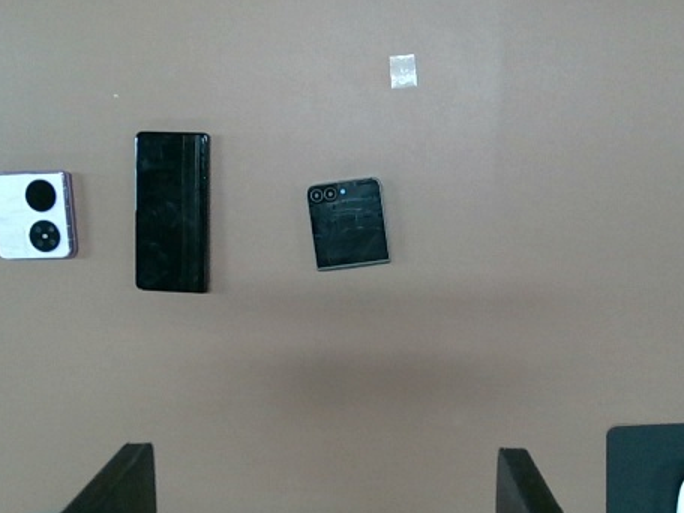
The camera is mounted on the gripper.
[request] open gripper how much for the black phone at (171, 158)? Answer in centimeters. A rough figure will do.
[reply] ~7 centimeters
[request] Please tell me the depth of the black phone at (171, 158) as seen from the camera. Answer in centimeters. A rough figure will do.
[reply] ~56 centimeters
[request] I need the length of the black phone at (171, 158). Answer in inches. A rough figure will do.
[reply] ~6 inches
